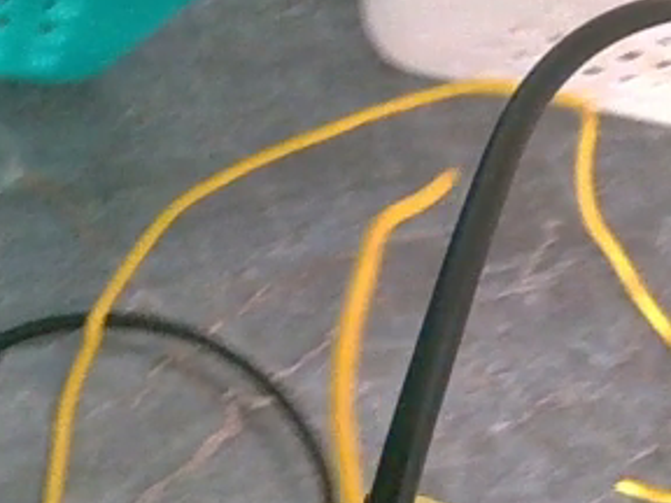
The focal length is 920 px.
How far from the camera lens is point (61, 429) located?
0.585 ft

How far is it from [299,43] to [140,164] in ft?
0.191

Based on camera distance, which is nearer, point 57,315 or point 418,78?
point 57,315

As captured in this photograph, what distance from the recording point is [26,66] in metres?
0.181

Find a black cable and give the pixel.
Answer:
(448, 322)

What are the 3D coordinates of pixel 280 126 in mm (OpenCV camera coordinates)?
(-13, -31, 226)

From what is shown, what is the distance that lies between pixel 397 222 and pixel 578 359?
2.39 inches

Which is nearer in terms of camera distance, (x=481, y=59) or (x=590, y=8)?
(x=590, y=8)

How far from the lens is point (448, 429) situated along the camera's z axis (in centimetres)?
21.6

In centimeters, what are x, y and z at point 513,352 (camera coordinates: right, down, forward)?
(4.5, 2.5, 23.2)

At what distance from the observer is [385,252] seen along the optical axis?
8.89 inches

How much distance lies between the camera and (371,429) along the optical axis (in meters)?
0.207

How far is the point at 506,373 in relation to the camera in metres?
0.228

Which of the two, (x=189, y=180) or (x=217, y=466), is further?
(x=189, y=180)

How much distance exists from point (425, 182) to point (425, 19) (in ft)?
0.147

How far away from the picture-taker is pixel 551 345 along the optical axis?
0.237 m

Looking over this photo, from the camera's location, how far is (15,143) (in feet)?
0.640

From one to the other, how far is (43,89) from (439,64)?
3.79 inches
